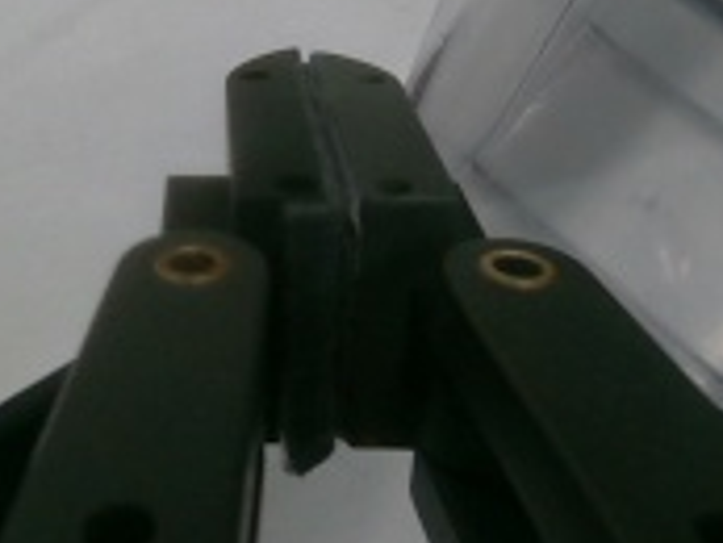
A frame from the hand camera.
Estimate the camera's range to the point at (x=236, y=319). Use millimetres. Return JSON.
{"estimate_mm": 74}
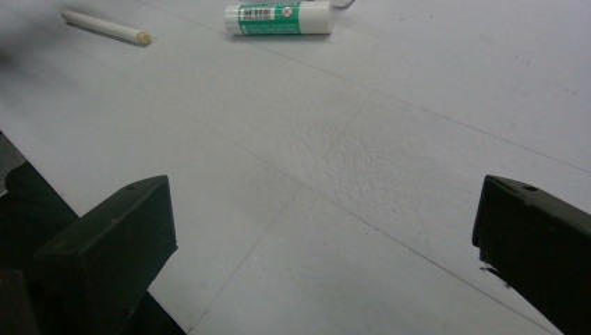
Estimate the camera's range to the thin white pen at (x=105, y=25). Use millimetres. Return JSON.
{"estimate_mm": 327}
